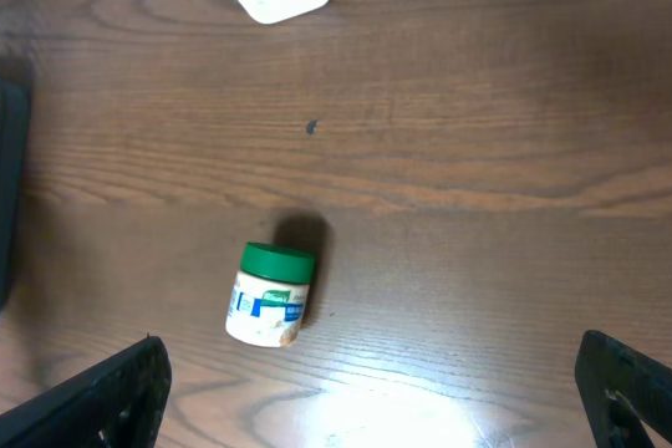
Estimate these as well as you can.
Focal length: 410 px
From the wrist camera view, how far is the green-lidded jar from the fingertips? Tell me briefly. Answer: From the end effector fingertips to the green-lidded jar it is 10.5 inches.
